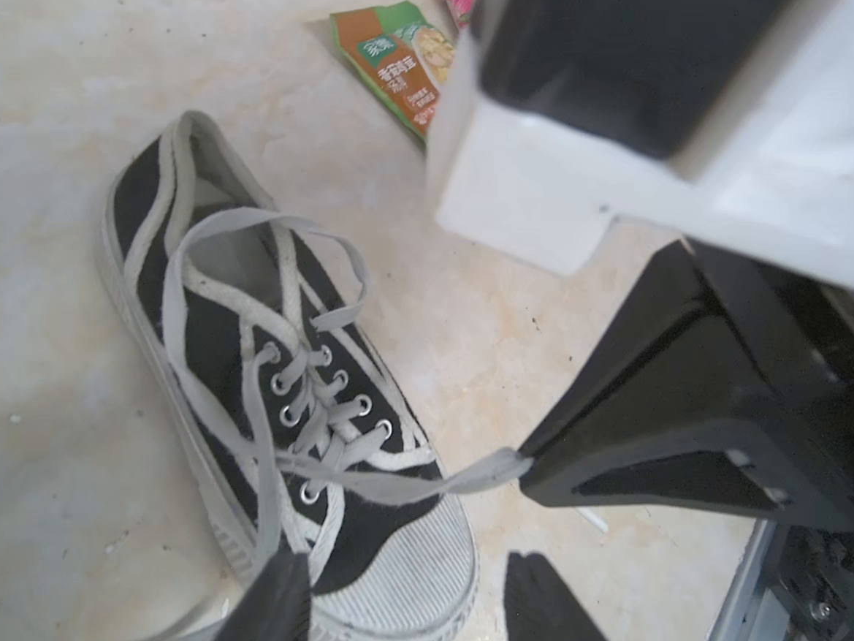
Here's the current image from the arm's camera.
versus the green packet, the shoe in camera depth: closer
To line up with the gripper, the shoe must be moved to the right in this image.
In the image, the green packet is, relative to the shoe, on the right.
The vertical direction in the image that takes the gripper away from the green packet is down.
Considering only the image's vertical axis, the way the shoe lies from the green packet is down.
